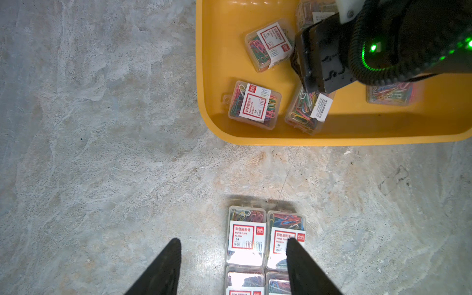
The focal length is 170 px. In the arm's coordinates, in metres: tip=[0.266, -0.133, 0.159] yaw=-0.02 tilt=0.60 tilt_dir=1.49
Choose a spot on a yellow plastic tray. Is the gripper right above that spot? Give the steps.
Yellow plastic tray: pixel (359, 123)
Going straight down, the gripper lands at: (229, 201)
Error right in the image ≈ 0.210 m
Error up in the image ≈ 0.112 m
Image right, in the arm's axes = (cos(yaw), sin(yaw)) = (cos(-0.02), sin(-0.02)) = (1.000, -0.020)
Image up, in the arm's axes = (-sin(yaw), cos(yaw)) = (0.020, 1.000)
Move = error right × image right + error up × image up = 0.210 × (1.000, -0.020) + 0.112 × (0.020, 1.000) = (0.212, 0.108) m
New position = tip + move = (0.266, -0.133) + (0.212, 0.108) = (0.478, -0.025) m
Length of the move = √(0.212² + 0.108²) = 0.238 m
Lined up (within 0.02 m)? 0.238 ≥ 0.02, so no
